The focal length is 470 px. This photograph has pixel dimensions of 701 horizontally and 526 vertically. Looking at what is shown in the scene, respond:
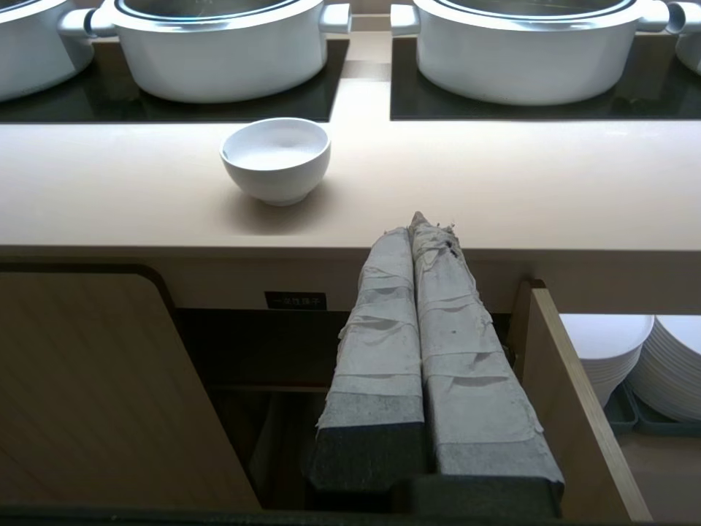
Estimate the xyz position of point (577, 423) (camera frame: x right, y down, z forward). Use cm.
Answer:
(18.6, 13.2, 37.4)

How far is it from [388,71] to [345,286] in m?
0.433

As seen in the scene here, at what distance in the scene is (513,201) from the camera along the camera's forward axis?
500 mm

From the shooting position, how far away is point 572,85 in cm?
62.5

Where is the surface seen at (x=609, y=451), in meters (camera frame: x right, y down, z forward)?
(0.189, 0.138, 0.332)

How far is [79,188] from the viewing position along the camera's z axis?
1.822ft

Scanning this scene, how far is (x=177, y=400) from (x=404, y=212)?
0.409 meters

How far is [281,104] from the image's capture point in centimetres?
69.4

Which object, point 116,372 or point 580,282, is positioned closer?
point 580,282

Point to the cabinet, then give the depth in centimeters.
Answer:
(246, 351), 82.4 centimeters

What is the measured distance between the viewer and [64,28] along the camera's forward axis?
2.450 feet

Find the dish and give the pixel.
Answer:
(275, 157)

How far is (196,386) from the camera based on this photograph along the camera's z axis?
622mm

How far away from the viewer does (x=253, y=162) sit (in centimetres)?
52.7

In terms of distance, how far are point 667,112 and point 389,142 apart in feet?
1.330

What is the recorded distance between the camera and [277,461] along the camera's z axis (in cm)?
101.7

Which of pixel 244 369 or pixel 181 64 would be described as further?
pixel 244 369

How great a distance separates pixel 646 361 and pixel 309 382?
1.880ft

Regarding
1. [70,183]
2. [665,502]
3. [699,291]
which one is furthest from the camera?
[665,502]
